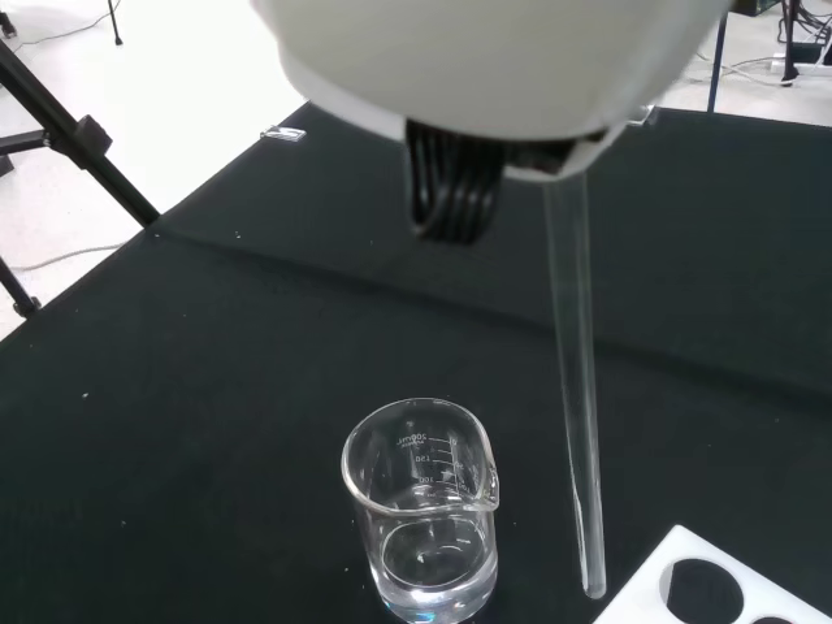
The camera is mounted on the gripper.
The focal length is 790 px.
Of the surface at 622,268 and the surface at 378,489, the surface at 622,268 is lower.
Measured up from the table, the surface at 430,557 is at 3 cm.
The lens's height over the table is 38 cm.
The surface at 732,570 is 9 cm above the table.
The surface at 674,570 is 8 cm above the table.
